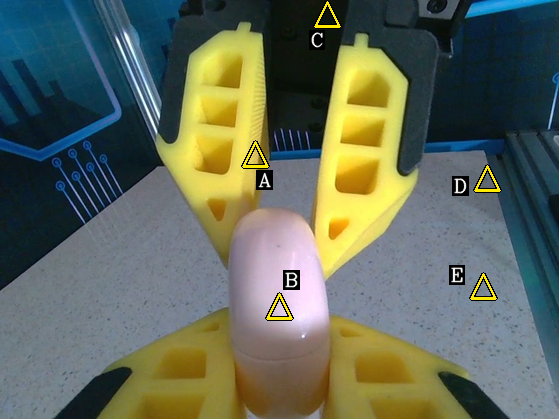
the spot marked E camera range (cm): 33.9
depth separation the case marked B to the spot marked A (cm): 3.7
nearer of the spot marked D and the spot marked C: spot marked C
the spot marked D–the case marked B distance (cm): 53.1
